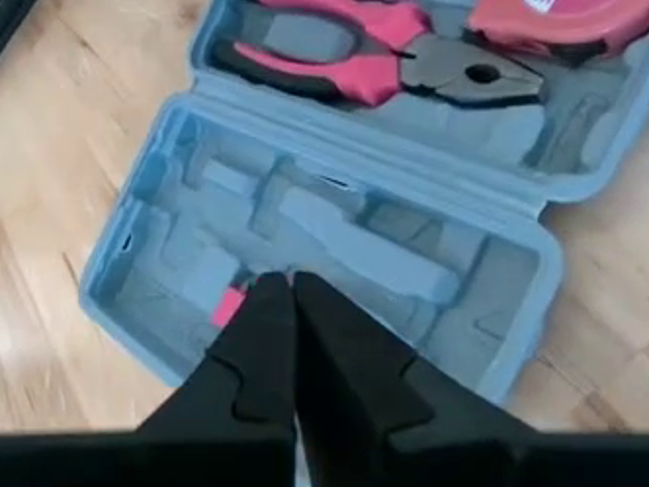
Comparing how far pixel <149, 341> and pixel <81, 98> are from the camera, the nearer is pixel <149, 341>.
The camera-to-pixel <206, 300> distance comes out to 27.7 cm.
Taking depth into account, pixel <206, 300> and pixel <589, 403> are 15.1 cm apart.
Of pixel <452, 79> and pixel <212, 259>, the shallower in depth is pixel <452, 79>.
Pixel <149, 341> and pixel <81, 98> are 18.3 cm apart.
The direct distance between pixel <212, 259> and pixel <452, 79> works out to 12.6 cm.
